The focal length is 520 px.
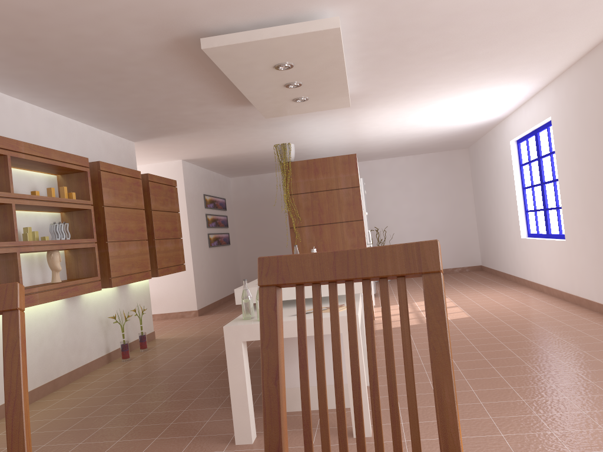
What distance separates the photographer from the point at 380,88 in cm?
532

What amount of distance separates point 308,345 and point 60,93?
9.85 ft

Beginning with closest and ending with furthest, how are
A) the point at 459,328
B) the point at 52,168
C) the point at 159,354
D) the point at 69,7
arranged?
the point at 69,7 → the point at 52,168 → the point at 459,328 → the point at 159,354

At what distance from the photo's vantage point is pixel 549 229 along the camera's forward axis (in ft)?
22.1

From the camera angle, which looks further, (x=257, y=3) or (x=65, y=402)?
(x=65, y=402)

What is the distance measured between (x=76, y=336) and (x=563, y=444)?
413cm

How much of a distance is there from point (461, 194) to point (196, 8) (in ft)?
28.0

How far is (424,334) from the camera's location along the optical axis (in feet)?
16.8

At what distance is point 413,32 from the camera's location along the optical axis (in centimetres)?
386

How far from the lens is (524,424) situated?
2691 millimetres

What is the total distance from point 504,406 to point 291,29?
259cm

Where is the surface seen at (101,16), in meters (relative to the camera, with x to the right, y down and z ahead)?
(-1.17, -1.23, 3.06)

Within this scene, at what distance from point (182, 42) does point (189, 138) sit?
3.24m

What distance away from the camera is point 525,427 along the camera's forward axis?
2652mm

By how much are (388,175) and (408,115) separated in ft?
13.4

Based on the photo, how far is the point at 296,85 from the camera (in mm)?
4401

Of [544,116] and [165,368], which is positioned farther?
[544,116]

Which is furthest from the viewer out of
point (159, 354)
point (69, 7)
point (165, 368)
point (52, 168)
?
point (159, 354)

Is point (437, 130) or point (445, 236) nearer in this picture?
point (437, 130)

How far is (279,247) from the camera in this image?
11.1m

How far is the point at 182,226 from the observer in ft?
27.2

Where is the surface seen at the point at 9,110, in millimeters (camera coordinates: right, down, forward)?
(-2393, -944, 4283)

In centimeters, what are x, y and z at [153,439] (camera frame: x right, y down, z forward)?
(-87, 125, 306)
